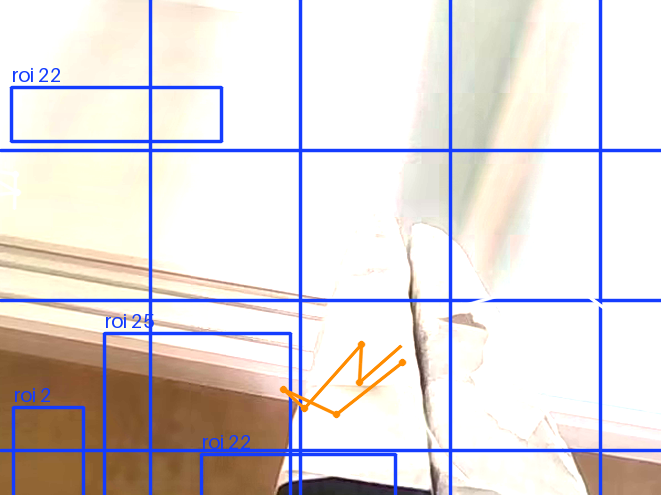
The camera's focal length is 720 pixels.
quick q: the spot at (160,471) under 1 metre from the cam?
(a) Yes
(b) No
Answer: (a) Yes
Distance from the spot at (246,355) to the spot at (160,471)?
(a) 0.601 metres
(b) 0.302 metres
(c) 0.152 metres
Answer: (c) 0.152 metres
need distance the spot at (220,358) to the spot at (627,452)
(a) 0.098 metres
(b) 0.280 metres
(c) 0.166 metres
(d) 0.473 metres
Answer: (d) 0.473 metres
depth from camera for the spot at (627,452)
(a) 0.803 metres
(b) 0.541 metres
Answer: (a) 0.803 metres
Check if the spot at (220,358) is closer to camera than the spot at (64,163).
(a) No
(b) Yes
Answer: (b) Yes
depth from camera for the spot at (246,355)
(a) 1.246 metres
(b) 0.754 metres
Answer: (b) 0.754 metres
